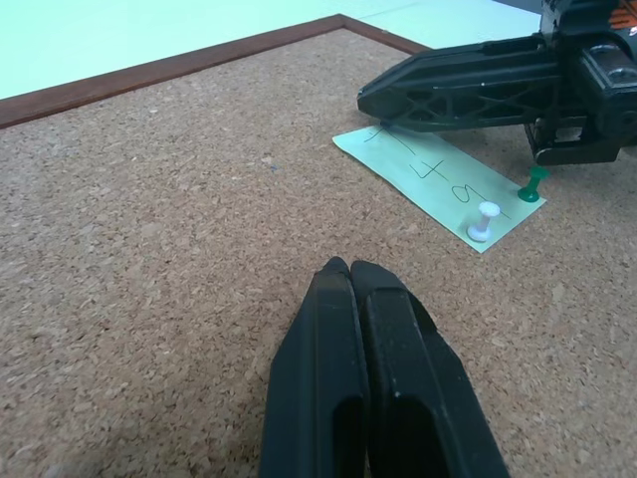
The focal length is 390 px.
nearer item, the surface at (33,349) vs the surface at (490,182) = The surface at (33,349)
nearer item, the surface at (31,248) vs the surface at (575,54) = The surface at (31,248)
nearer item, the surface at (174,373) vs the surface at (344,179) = The surface at (174,373)
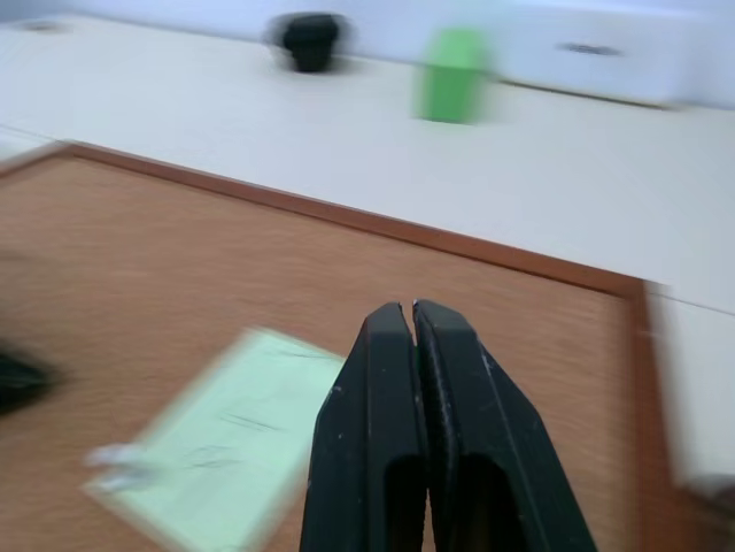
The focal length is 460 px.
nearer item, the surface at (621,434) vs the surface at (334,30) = The surface at (621,434)
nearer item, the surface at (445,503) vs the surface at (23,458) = The surface at (445,503)
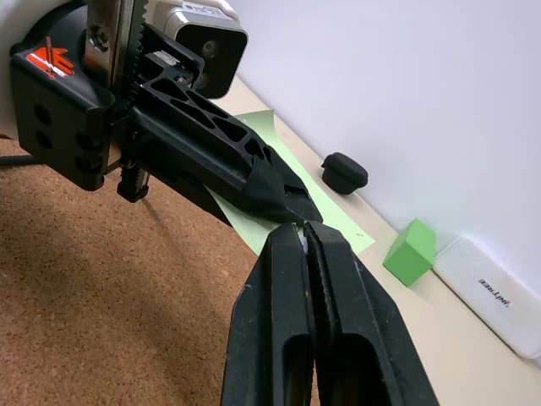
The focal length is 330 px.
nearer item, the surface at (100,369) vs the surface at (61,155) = The surface at (61,155)
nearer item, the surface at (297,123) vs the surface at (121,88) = The surface at (121,88)
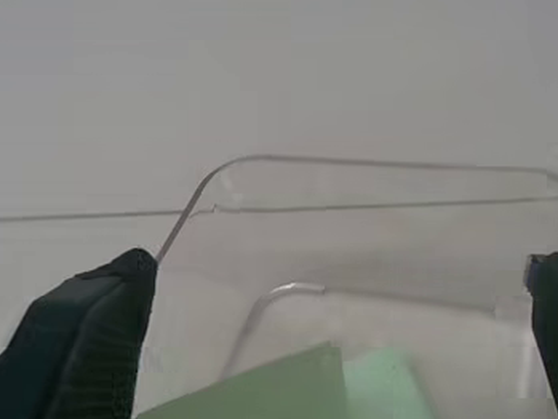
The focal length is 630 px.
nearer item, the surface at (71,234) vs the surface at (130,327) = The surface at (130,327)
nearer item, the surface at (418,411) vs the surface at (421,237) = The surface at (418,411)
